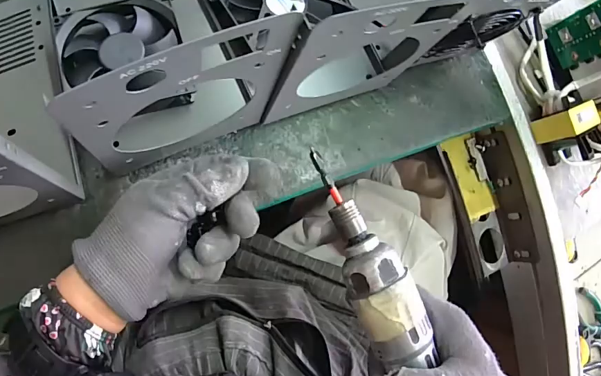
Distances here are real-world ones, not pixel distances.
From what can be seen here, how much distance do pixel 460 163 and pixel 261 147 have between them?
0.819ft

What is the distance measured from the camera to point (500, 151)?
0.442 metres

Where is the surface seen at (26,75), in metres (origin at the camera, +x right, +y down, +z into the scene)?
(-0.212, -0.101, 0.284)

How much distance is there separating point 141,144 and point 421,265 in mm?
333

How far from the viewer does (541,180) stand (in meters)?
0.406

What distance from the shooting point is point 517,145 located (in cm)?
41.4

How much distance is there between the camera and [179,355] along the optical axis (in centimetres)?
32.6

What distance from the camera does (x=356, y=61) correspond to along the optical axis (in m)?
0.352

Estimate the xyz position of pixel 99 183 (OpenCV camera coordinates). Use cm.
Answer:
(-15.0, -0.7, 29.6)

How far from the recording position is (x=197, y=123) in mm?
311

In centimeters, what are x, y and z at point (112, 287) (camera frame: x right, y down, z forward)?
(-10.8, 5.6, 22.3)

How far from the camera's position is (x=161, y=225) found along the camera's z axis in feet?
0.758

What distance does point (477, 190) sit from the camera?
464 millimetres

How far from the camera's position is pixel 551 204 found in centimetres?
40.6
